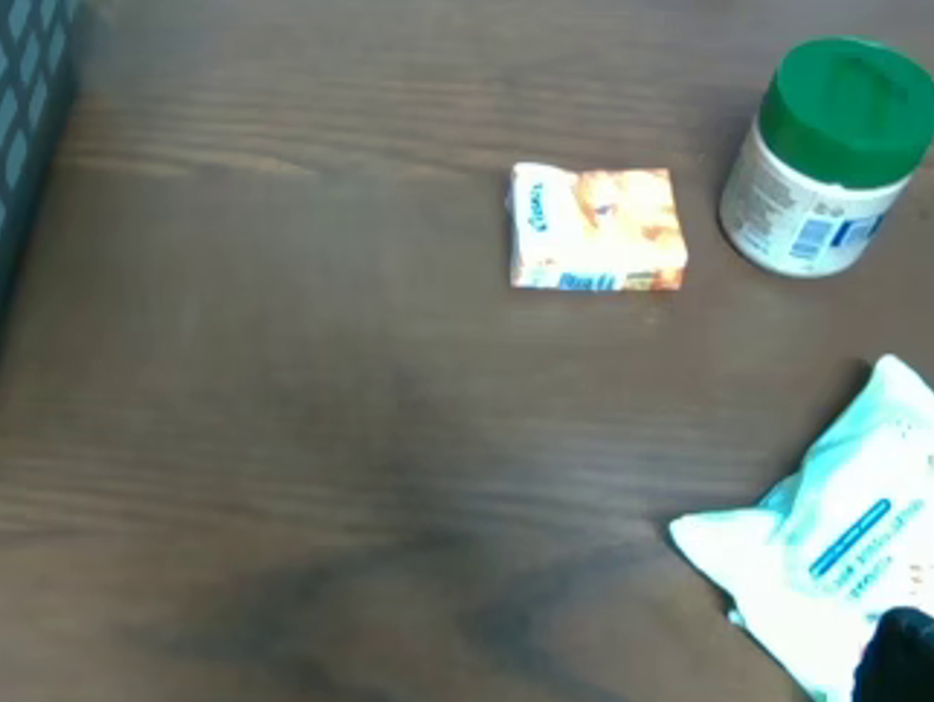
Along the approach axis, how far is the packet at [897, 523] ahead of the jaws? Use inches. Tell me briefly. -> The packet at [897, 523]: 7.6 inches.
Tell me the sideways distance I'd have to cover to line up with the packet at [897, 523]. Use inches. Tell me briefly. -> From here, 6.8 inches to the right.
